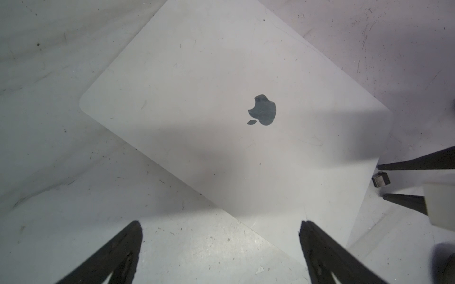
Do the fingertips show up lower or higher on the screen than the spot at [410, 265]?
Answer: Higher.
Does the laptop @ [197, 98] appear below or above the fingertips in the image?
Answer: Above.
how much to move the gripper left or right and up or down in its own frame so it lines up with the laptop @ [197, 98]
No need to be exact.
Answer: Left: 1 in and up: 2 in.
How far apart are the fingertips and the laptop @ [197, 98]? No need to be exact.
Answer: 5 in.
